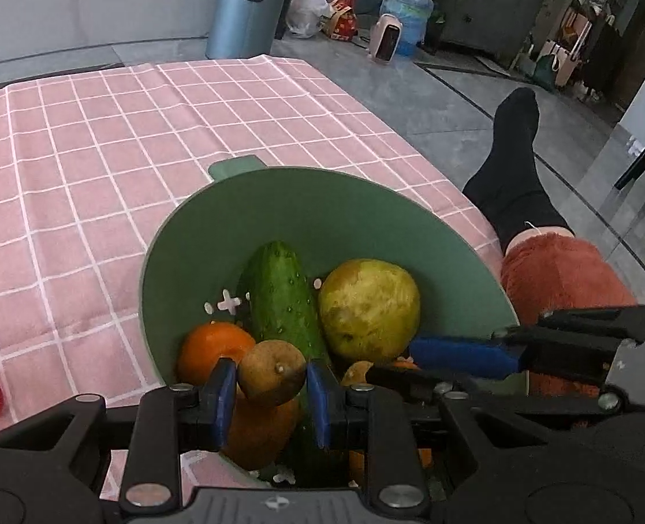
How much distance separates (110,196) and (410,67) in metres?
2.156

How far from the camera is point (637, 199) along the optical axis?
227.1 cm

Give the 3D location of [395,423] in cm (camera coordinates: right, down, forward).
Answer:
(1.7, 3.7, 9.3)

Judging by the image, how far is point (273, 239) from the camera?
27.1 cm

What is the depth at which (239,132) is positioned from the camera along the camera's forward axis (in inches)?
16.33

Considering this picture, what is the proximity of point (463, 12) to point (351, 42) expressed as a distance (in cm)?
93.6

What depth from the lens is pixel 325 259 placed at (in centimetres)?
28.9

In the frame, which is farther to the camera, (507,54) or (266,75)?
(507,54)

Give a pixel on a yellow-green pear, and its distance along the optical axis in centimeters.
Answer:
(367,310), 23.4 centimeters

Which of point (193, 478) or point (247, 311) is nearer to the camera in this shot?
point (193, 478)

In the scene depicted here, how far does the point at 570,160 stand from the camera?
209.5 cm

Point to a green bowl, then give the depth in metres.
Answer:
(217, 240), 0.239 metres

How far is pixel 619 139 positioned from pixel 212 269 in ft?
14.414

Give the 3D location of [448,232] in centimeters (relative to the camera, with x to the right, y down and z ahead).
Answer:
(8.0, -1.8, 26.3)

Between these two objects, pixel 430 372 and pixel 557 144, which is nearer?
pixel 430 372

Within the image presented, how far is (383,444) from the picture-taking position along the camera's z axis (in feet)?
0.269

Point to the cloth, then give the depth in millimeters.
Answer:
(44, 171), 298 millimeters

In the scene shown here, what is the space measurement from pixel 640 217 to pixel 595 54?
2797 millimetres

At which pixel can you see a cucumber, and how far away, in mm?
(283, 295), 238 mm

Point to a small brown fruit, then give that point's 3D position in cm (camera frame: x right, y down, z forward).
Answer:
(272, 371), at (-1.8, 4.0, 15.1)

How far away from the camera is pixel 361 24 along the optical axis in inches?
88.95

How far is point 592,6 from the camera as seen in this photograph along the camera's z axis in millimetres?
3418
